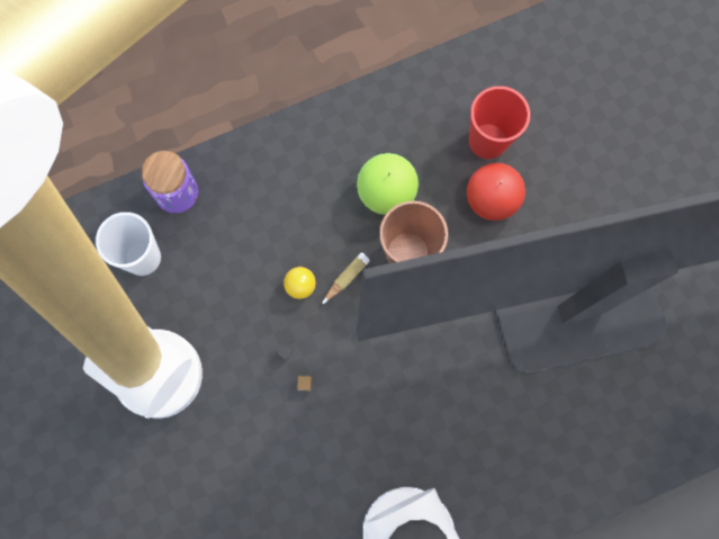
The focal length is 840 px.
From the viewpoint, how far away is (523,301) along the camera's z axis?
1040 millimetres

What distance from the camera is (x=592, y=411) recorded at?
113.8cm

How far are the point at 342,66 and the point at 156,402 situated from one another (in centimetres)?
136.2

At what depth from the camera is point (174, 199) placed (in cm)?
112.7

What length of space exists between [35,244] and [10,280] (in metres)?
0.064

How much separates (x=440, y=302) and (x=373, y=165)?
30.2 centimetres

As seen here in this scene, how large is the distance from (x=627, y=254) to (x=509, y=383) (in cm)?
32.6

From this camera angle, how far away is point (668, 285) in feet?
3.864

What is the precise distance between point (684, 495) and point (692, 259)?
586mm

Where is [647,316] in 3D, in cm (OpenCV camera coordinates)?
(39.0, 6.4, 115.7)

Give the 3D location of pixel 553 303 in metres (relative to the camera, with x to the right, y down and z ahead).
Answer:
(0.264, 0.046, 1.159)

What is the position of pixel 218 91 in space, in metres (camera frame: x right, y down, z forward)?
(-0.359, -0.454, 2.143)

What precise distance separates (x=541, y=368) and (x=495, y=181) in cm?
25.8

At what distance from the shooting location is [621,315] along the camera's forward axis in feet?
3.796

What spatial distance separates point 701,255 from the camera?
1010 mm

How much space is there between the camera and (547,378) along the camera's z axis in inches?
45.14

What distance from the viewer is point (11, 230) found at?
19.38 inches

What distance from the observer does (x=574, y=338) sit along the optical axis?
1.149 m
